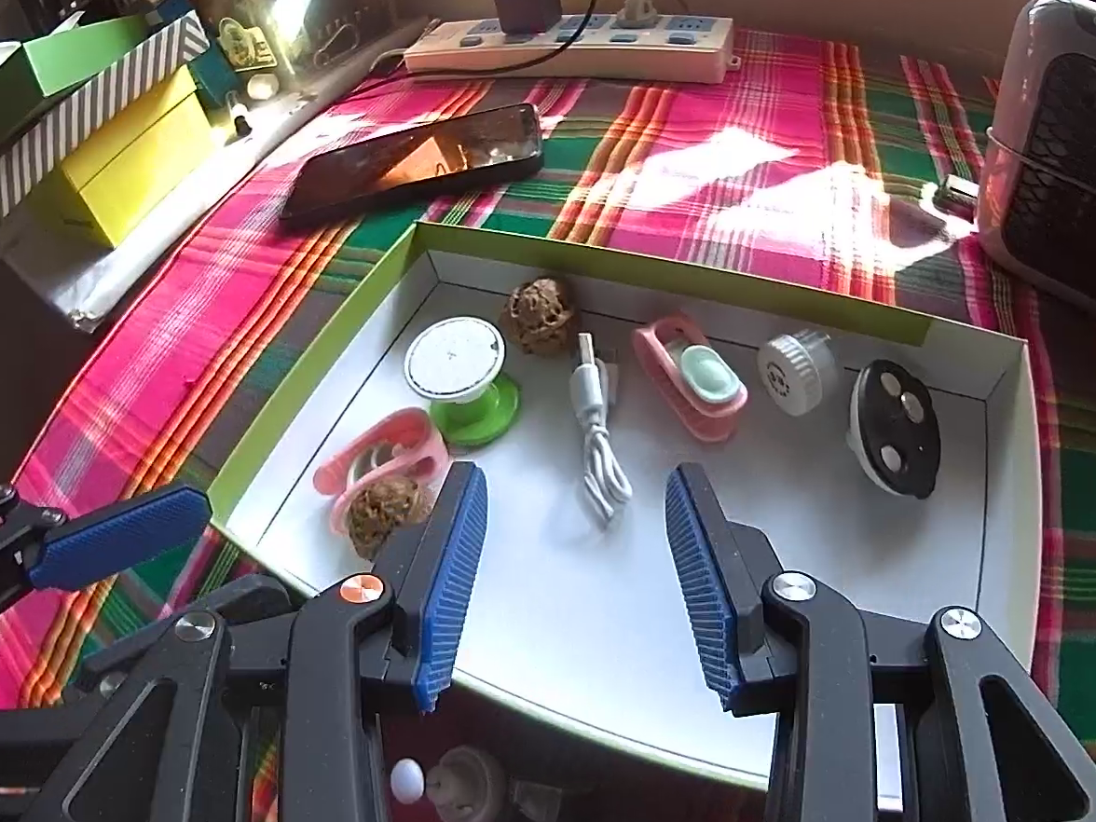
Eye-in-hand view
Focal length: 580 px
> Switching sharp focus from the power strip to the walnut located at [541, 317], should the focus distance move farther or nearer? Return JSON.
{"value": "nearer"}
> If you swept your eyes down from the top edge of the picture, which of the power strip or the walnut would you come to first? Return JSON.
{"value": "the power strip"}
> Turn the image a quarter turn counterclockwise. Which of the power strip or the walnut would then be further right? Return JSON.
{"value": "the walnut"}
